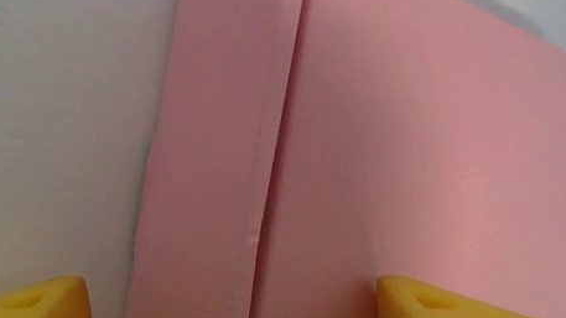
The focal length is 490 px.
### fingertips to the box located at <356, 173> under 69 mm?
Yes.

